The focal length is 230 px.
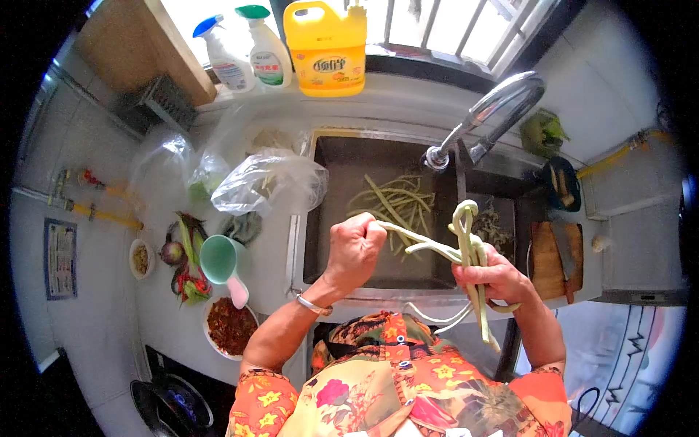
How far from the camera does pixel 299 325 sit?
0.28 m

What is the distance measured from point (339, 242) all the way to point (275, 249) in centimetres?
28.9

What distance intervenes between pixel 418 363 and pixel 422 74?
61.7cm

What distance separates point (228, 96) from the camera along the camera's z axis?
0.46m

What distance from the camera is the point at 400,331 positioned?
37.9cm

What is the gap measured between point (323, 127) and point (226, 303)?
0.49 meters

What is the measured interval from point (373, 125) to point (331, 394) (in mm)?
559

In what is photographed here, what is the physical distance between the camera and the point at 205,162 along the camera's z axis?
416 millimetres

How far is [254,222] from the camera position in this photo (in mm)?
483

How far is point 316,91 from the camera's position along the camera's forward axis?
0.42 meters

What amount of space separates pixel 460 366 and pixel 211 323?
21.69 inches

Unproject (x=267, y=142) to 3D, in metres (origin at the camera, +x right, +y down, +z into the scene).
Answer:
(-0.211, -0.215, 0.496)

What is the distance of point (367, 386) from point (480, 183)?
673 millimetres

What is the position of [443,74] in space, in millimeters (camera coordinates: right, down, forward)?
(235, -406, 454)

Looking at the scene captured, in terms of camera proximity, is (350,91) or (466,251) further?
(350,91)

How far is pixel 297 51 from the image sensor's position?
0.30 meters

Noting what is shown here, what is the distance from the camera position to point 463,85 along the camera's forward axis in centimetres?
45.1

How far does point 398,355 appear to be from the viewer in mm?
280

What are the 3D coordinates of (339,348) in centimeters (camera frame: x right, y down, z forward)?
(-2.8, 21.8, 37.3)
